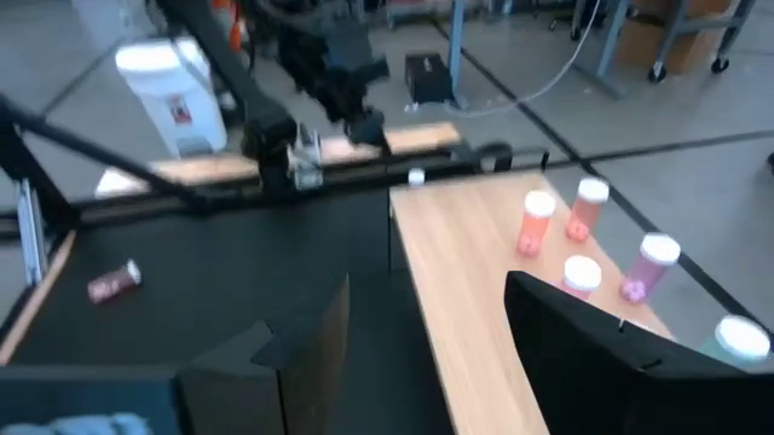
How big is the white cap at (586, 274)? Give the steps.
Actual span ≈ 2.8 cm
Edges: (564, 274), (601, 274)
Span in the image = 601 − 564 = 37 px
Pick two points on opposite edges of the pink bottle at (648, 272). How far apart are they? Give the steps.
Actual span ≈ 6.5 cm
Edges: (634, 302), (666, 236)
Span in the image = √((666 − 634)² + (302 − 236)²) = 73 px
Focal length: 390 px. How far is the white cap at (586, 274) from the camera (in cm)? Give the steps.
Depth = focal length × actual span ÷ span in the image = 390 × 2.8 ÷ 37 = 29.5 cm
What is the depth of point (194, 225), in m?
0.667
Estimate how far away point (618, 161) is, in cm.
224.3
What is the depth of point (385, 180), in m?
0.732
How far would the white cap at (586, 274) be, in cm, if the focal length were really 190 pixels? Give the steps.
Depth = focal length × actual span ÷ span in the image = 190 × 2.8 ÷ 37 = 14.4 cm
